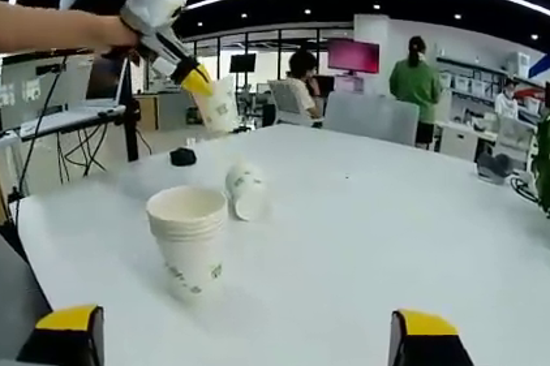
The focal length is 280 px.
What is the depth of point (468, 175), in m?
0.68
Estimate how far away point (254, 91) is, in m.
5.20
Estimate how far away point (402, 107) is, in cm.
101.0
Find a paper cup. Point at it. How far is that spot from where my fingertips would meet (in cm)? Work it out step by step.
Where the fingertips would meet: at (268, 292), depth ≈ 12.8 cm
Paper cup: at (219, 108), depth ≈ 40.8 cm
Forward = object depth − fingertip depth = 40.8 − 12.8 = 28.0 cm
Right of the fingertips ≈ -5.0 cm
Down from the fingertips ≈ -16.5 cm
Total distance = √(forward² + right² + down²) = √(28.0² + (-5.0)² + (-16.5)²) = 32.9 cm
